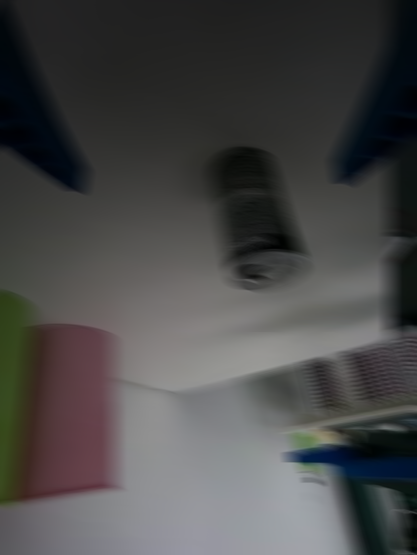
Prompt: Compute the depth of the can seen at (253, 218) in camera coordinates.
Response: Its depth is about 9.0 inches.

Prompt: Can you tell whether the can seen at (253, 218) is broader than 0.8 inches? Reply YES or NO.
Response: YES

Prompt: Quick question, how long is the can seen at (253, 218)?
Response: My estimate is 4.4 inches.

